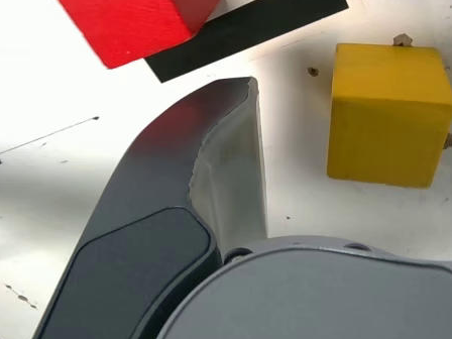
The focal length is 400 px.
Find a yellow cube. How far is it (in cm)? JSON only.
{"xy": [393, 101], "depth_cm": 12.8}
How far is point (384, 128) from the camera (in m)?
0.13
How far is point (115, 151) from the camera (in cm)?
23.5
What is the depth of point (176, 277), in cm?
6.3
